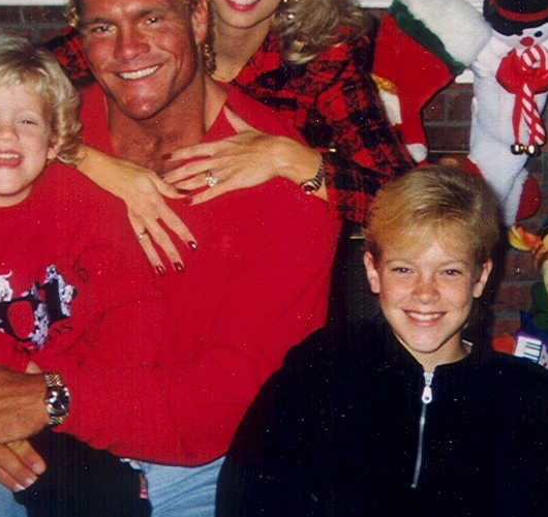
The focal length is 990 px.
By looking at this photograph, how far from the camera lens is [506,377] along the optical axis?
5.35 feet

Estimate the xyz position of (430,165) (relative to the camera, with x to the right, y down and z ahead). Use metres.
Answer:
(0.27, -0.16, 1.70)

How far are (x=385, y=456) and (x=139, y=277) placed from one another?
0.51 metres

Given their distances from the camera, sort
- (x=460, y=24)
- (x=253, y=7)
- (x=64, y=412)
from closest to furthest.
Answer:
(x=64, y=412) → (x=253, y=7) → (x=460, y=24)

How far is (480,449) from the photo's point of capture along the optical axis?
5.26ft

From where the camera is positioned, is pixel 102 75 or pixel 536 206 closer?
pixel 102 75

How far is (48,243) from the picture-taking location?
1.70 meters

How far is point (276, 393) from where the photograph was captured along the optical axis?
1618 millimetres

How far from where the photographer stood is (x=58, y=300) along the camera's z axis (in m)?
1.70

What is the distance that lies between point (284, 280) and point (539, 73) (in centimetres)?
120

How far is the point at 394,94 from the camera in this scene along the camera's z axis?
2.60 metres

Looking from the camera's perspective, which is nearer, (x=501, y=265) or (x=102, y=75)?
(x=102, y=75)

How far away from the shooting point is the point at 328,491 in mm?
1595

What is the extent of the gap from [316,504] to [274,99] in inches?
32.9

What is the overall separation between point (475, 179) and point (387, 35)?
3.39 feet

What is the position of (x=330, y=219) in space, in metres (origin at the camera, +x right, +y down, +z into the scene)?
(0.10, -0.07, 1.81)

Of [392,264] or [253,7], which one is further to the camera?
[253,7]

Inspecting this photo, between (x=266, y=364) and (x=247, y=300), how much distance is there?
0.38 feet

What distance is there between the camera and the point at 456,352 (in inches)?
65.8

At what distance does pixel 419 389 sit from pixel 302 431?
8.0 inches

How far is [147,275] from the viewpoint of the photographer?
1.71 metres

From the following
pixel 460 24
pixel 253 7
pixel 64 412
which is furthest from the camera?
pixel 460 24

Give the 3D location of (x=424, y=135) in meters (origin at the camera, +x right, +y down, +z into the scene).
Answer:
(0.40, -0.33, 2.66)
